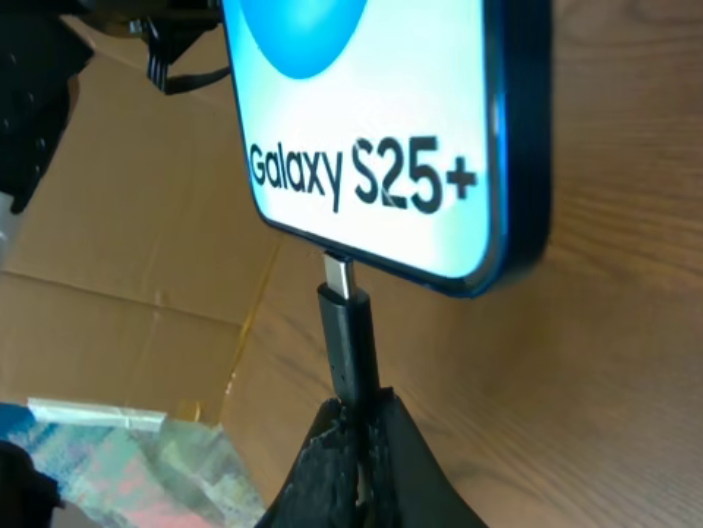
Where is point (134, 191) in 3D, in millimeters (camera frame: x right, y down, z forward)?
(-365, -122, 792)

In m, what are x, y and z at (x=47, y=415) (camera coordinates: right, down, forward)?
(-0.525, 0.262, 0.812)

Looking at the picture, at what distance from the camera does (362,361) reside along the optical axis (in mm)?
89

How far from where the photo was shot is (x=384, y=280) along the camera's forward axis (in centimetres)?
62.2

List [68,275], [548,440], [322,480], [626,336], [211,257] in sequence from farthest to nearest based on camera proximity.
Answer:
[211,257] → [68,275] → [548,440] → [626,336] → [322,480]

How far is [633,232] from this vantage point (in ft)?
1.225

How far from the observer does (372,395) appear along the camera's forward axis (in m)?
0.089

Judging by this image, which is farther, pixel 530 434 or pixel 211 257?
pixel 211 257

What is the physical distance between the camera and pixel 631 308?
35.8 cm

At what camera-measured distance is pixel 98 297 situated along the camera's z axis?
806 millimetres

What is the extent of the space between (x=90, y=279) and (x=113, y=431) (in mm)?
290

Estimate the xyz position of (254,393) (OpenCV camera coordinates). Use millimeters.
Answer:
(-171, 228, 836)

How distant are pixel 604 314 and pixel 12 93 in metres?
0.395

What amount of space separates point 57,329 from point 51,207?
0.671ft

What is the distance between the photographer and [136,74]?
2.469 ft

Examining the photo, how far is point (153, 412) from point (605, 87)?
0.876 metres

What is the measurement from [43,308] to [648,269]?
845 millimetres

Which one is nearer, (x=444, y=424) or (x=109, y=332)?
(x=444, y=424)

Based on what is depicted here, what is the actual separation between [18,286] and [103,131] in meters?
0.284

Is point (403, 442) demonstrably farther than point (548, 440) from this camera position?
No

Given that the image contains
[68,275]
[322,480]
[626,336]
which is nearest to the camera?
[322,480]

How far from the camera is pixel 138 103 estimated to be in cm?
76.4

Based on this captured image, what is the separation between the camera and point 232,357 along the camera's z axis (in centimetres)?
92.8
